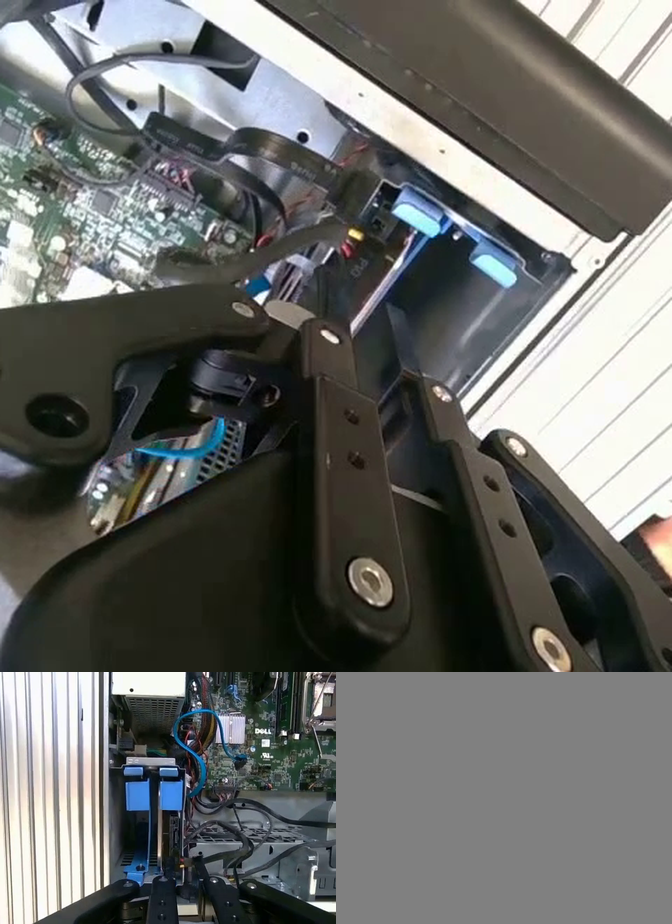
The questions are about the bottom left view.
Q: distance between the heatsink at column 230, row 727 and point column 170, row 722?
Answer:
around 11.3 cm
Straight-line distance, point column 331, row 876 to point column 315, row 714?
Answer:
around 24.1 cm
Give the depth of the heatsink at column 230, row 727 relative to the camera.
Answer:
around 32.6 cm
Can you tell me whether point column 110, row 792 or point column 156, row 724 is closer to the camera?
Answer:
point column 110, row 792
Which one is deeper in the image, point column 170, row 722 or point column 185, row 685?
Answer:
point column 170, row 722
Would you say point column 331, row 876 or point column 46, row 679 is farther from the camera?
Answer:
point column 46, row 679
I'd like the distance from the camera to point column 315, row 714.
Answer:
around 33.8 cm
